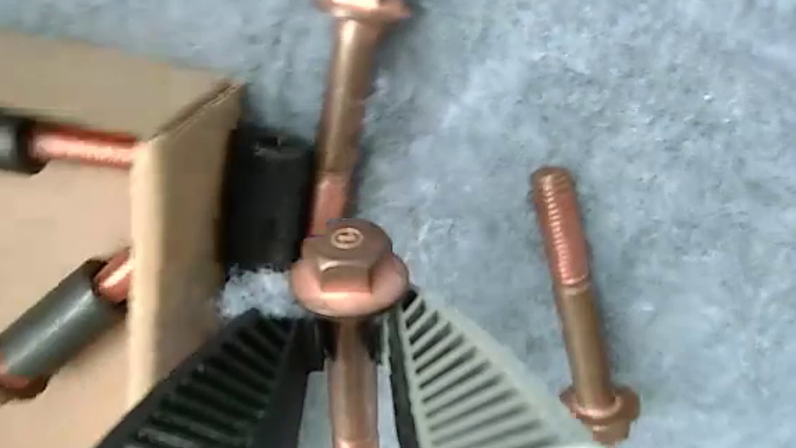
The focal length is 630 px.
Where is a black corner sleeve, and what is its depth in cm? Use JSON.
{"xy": [265, 196], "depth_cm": 13.8}
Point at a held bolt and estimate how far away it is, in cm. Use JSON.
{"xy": [349, 267], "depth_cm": 11.0}
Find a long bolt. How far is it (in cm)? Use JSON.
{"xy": [349, 85], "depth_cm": 13.0}
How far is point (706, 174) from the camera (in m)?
0.145
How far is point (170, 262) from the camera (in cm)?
11.4
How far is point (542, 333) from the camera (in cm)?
16.5
